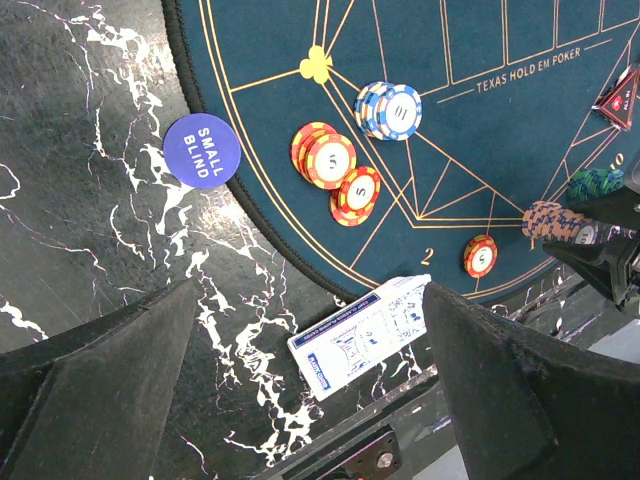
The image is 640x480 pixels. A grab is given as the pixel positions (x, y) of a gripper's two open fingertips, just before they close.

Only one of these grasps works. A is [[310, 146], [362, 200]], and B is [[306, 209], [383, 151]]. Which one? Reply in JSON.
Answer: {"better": "B", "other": "too_narrow"}

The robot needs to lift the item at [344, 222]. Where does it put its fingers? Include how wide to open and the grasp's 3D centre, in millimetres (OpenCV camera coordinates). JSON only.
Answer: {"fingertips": [[307, 203], [367, 147]], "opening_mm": 64, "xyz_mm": [19, -52, 298]}

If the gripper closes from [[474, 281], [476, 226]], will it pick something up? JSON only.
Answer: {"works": true}

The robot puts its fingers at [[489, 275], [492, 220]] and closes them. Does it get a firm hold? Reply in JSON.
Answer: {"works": false, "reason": "slips"}

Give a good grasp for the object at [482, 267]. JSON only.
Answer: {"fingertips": [[461, 282], [490, 225]]}

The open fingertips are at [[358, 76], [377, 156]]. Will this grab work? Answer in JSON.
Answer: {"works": false, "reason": "slips"}

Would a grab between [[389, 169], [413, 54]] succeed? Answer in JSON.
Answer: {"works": true}

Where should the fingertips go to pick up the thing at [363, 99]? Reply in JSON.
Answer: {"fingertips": [[378, 152], [390, 67]]}

